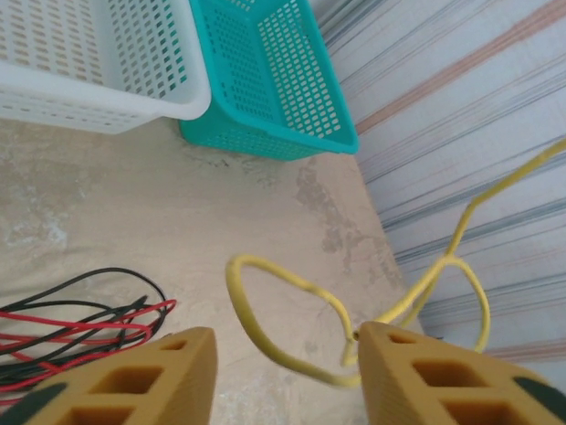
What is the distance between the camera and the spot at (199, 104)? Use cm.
I'd say 30.2 cm.

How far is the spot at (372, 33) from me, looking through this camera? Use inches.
Close to 30.2 in.

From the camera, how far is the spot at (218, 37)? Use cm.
54.0 cm, roughly.

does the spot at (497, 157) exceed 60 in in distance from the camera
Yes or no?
no

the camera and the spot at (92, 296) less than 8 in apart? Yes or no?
no

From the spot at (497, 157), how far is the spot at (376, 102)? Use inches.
I'd say 10.6 in.

